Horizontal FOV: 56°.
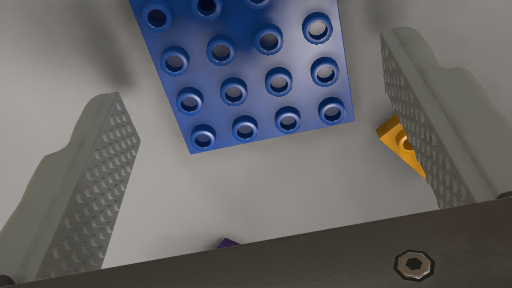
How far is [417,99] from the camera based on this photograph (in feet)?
0.36

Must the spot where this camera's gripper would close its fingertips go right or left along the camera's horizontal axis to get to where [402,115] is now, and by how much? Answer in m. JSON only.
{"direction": "right", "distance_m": 0.041}

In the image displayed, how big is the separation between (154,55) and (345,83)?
2.60 inches

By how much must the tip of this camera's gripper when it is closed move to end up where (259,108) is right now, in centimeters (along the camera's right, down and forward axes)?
(0.2, 0.4, 2.3)

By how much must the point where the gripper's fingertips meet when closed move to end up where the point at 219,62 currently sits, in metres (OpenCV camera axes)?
(-0.011, -0.010, 0.008)

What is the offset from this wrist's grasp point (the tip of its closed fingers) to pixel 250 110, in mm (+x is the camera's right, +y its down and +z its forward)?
(-1, 5, 24)

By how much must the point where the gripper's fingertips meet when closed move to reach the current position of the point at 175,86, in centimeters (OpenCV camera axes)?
(-2.7, -0.3, 1.7)

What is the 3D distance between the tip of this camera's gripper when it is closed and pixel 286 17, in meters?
0.03

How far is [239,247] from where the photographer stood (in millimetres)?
68

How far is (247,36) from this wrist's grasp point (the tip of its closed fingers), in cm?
2.0

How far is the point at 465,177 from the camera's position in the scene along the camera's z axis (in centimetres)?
8.6

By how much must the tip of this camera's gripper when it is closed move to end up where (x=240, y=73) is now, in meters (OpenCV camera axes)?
(-0.004, -0.007, 0.015)

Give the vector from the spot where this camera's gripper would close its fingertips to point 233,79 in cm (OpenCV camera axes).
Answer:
(-0.6, -0.5, 1.4)

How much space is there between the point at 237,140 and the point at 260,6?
0.05 metres

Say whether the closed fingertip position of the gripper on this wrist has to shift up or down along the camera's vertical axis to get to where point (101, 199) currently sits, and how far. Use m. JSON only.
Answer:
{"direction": "down", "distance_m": 0.031}

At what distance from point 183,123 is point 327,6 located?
0.07m

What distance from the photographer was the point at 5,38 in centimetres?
16.5

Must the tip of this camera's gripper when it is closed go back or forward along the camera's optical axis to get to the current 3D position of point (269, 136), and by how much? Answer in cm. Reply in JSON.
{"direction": "forward", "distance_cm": 3.0}

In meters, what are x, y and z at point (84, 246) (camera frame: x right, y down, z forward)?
(-0.039, 0.024, 0.111)

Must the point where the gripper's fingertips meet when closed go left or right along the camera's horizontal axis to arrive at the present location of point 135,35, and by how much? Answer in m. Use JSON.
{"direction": "left", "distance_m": 0.040}
